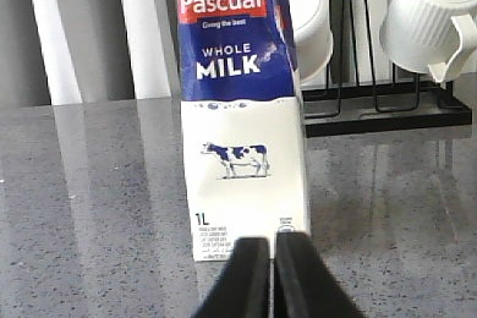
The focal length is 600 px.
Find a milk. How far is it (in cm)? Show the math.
Pixel: (241, 102)
Edges: (183, 97), (299, 89)
Span in pixels = √((299 - 183)² + (97 - 89)²) = 116 px
Physical span ≈ 6.5 cm
Depth = focal length · physical span / span in pixels = 600 · 6.5 / 116 = 33.6 cm
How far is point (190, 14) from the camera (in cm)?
32.0
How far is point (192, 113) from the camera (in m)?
0.338
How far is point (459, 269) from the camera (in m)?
0.357
